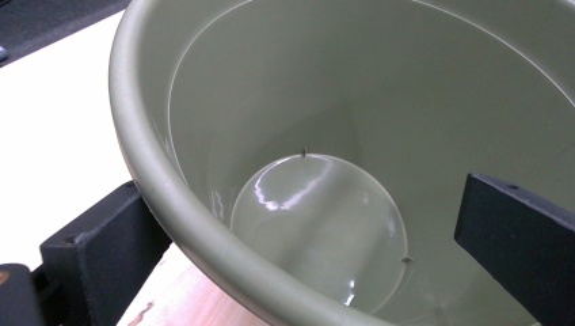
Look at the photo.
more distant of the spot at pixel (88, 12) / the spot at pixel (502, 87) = The spot at pixel (88, 12)
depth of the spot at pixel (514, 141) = 16 cm
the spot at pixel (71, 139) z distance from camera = 30 cm
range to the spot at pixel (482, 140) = 17 cm
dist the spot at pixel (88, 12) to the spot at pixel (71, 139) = 163 cm
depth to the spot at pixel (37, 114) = 32 cm
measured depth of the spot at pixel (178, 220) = 6 cm
